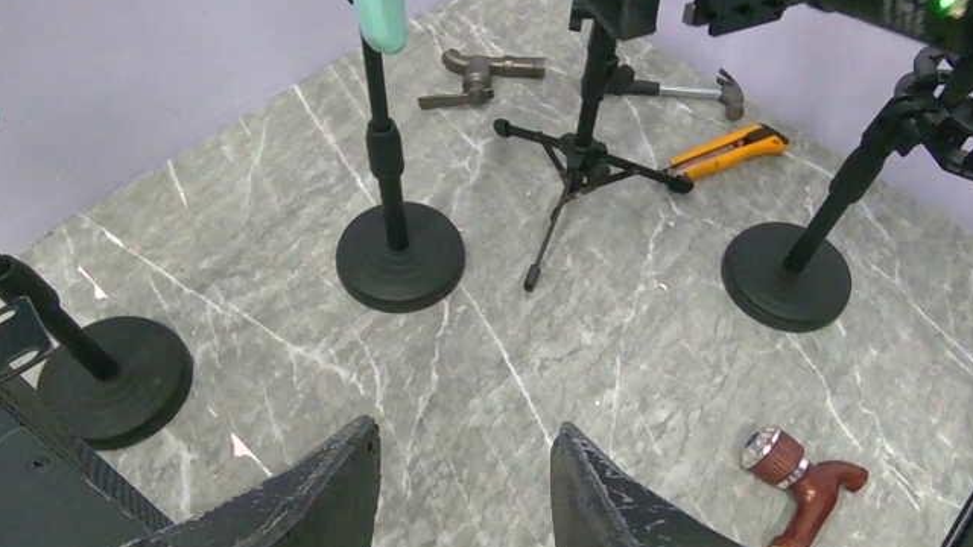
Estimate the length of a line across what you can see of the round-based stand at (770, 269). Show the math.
True size ≈ 10.5 cm
Opposite edges: (730, 246), (841, 309)
Apparent size = √((841 - 730)² + (309 - 246)²) = 128 px
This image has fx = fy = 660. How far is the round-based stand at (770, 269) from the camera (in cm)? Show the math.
Depth = focal length × true size / apparent size = 660 × 10.5 / 128 = 54.1 cm
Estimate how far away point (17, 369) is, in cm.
18.5
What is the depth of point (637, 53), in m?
0.719
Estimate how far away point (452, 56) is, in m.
0.681
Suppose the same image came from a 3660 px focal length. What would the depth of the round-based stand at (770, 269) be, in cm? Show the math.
Depth = focal length × true size / apparent size = 3660 × 10.5 / 128 = 300.2 cm
